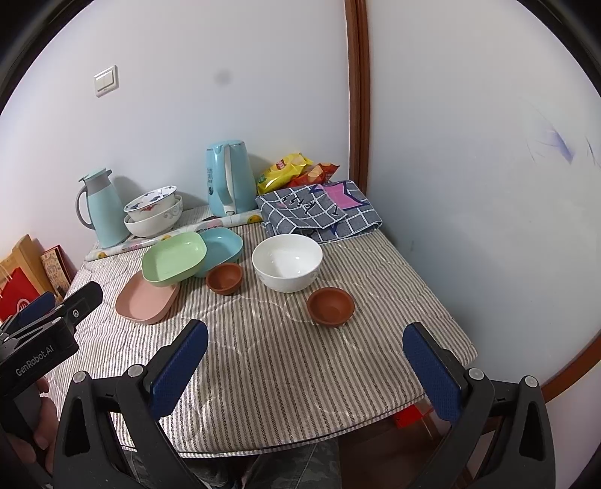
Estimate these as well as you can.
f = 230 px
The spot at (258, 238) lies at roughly 0.543 meters from the camera.
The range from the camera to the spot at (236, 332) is 0.338 meters.
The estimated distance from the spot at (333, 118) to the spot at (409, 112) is 0.287 meters.
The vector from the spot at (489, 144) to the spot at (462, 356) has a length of 0.374 meters.
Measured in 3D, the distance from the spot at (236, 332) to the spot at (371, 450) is 0.838 meters.
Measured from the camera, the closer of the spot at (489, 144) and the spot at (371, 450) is the spot at (489, 144).
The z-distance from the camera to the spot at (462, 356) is 0.281 meters.
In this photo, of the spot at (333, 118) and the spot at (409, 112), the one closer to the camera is the spot at (409, 112).
